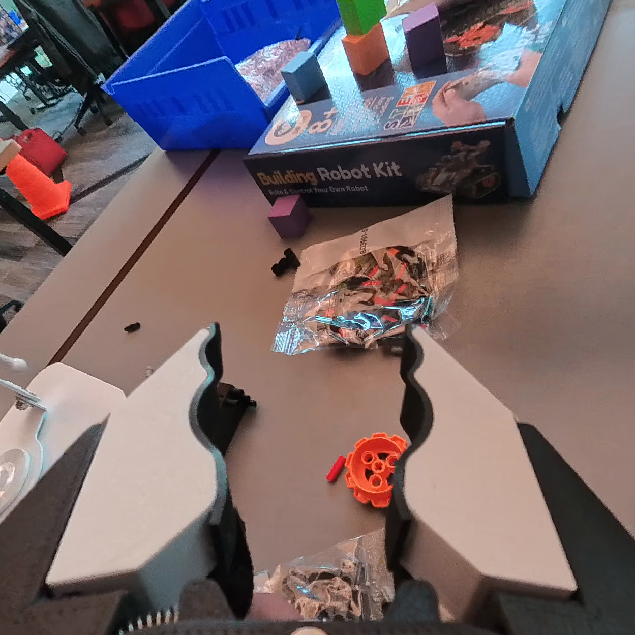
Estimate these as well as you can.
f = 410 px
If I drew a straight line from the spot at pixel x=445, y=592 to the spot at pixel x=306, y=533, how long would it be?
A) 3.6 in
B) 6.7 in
B
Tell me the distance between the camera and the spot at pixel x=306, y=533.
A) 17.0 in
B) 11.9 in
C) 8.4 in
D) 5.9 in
C
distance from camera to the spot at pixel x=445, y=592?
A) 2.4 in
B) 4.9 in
A
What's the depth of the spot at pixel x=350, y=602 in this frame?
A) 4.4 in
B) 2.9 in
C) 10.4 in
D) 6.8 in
D
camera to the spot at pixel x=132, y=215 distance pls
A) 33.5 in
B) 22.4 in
B
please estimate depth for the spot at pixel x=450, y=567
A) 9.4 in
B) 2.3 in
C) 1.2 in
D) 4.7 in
B
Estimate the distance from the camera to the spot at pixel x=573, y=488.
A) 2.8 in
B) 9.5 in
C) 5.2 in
A
